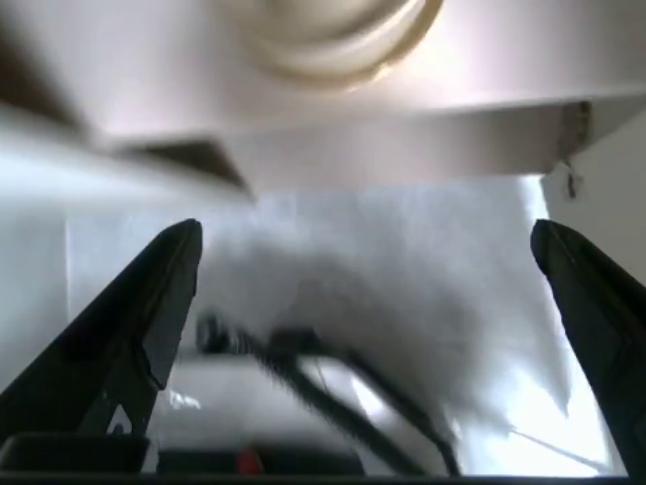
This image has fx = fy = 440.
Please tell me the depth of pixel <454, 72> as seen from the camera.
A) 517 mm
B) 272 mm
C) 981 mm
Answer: B
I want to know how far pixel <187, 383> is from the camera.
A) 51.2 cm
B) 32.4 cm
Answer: A
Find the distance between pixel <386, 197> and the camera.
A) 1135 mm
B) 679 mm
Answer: B
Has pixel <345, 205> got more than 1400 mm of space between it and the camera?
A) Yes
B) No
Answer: B
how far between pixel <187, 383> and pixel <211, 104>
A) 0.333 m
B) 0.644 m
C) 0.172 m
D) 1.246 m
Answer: A
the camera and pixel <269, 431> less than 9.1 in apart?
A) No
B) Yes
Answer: A
